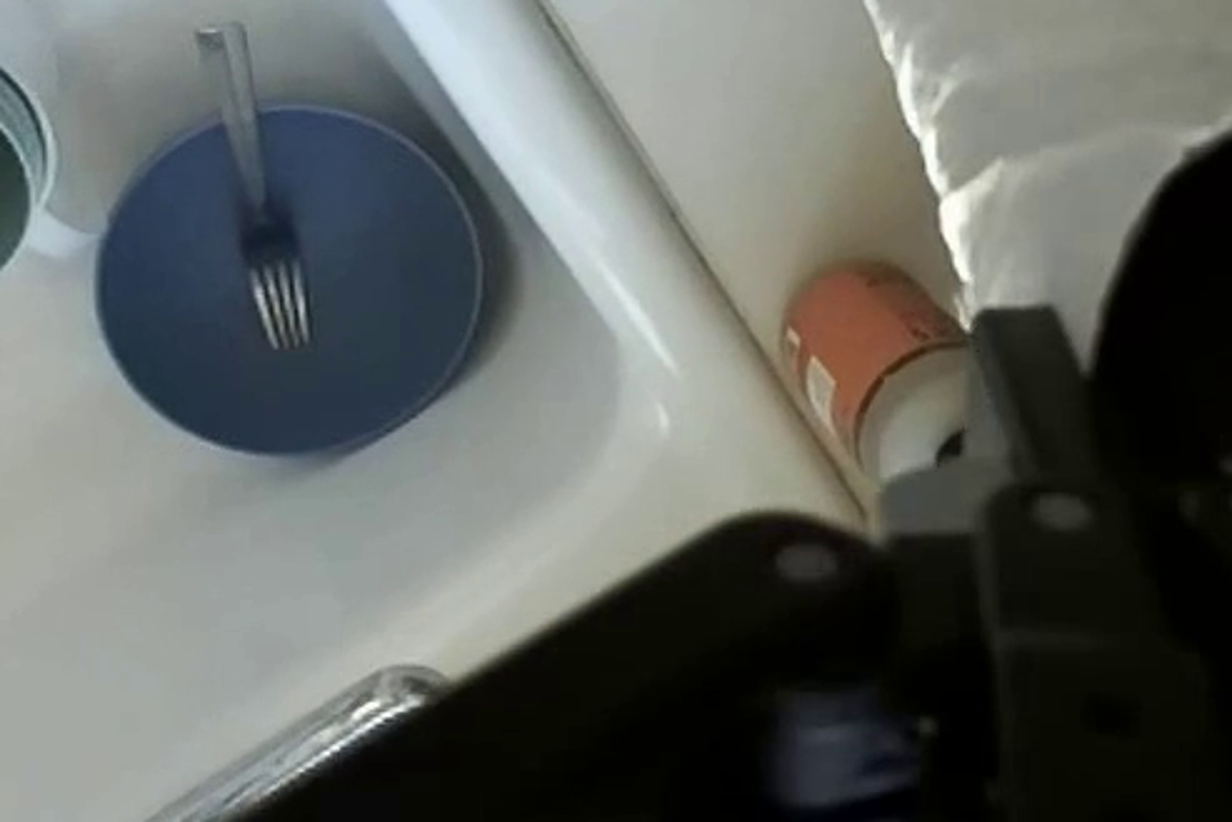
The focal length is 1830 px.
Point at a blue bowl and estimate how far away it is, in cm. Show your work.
Position in the image: (396, 288)
Endpoints: (96, 281), (483, 281)
Size in pixels = 483 - 96 = 387 px
Real size: about 17.0 cm
Depth = focal length * real size / size in pixels = 1830 * 17.0 / 387 = 80.4 cm
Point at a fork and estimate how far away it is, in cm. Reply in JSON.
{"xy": [256, 193], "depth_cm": 82.8}
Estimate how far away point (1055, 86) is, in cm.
18.3
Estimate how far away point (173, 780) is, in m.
0.793
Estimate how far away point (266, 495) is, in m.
0.900
